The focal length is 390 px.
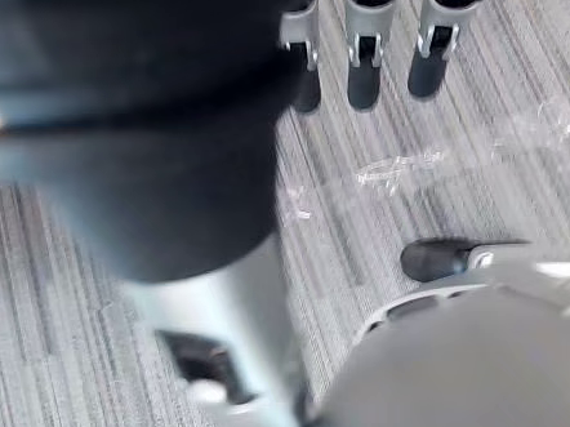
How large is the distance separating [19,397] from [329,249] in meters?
0.763

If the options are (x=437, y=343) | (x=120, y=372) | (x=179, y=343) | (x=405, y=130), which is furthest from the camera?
(x=120, y=372)

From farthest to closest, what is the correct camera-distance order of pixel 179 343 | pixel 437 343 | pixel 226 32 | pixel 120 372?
pixel 120 372 > pixel 437 343 > pixel 179 343 > pixel 226 32

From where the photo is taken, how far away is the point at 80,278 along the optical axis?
0.855 meters

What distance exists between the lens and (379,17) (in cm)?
12.7

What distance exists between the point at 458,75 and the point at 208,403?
61.0 centimetres

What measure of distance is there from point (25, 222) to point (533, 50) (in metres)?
1.061

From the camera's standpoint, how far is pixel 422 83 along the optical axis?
0.184 meters

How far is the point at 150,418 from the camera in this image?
2.495 ft

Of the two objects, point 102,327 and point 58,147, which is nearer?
point 58,147

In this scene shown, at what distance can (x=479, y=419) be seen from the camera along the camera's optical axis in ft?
0.381

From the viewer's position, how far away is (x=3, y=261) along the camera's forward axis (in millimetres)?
953

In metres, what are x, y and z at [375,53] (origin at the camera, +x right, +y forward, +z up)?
(0.037, 0.153, 0.066)

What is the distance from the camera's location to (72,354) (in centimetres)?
84.8

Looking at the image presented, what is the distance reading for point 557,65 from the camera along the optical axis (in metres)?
0.520

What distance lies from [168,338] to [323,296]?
1.931 feet

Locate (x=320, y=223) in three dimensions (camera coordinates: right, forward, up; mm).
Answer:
(60, 657, -17)

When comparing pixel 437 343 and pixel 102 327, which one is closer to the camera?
pixel 437 343

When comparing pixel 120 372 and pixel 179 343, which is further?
pixel 120 372

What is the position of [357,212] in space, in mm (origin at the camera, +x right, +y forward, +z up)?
(120, 632, 2)

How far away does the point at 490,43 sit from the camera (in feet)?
1.825

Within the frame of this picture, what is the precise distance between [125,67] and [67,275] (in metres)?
0.947

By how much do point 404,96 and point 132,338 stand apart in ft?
2.198
